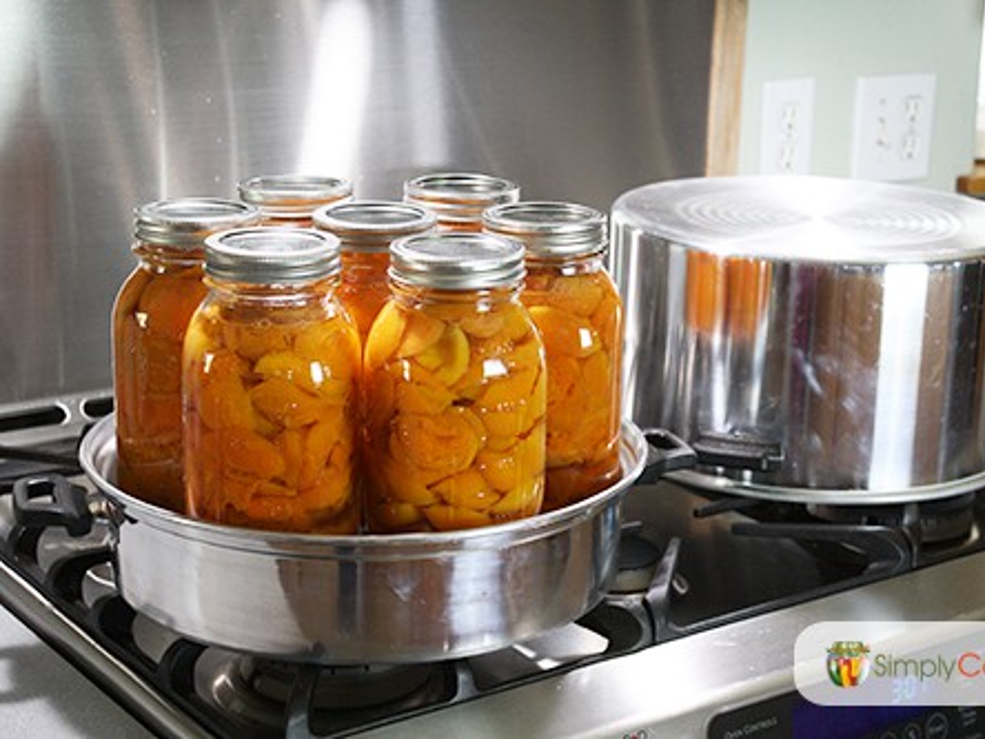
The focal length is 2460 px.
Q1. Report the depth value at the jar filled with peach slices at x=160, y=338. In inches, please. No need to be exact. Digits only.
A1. 56

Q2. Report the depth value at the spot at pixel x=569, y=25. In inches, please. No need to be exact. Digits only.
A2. 80

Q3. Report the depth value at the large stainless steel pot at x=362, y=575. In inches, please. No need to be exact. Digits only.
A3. 53

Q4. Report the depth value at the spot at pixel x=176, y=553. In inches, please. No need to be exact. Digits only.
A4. 54

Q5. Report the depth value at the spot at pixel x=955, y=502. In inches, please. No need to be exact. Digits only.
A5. 67

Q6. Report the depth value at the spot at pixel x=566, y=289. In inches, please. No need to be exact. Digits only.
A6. 57

